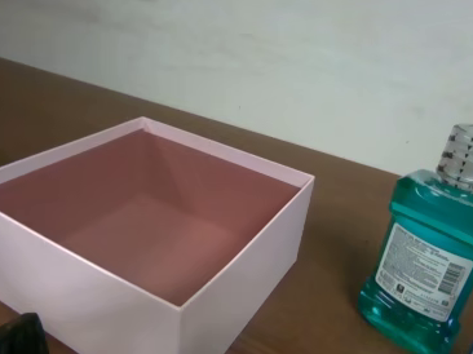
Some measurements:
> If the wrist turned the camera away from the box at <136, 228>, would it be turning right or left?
right
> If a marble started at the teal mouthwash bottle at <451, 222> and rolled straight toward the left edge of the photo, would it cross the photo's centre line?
yes
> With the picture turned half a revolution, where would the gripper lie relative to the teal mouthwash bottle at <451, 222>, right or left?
right
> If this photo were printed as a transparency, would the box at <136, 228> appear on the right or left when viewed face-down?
right
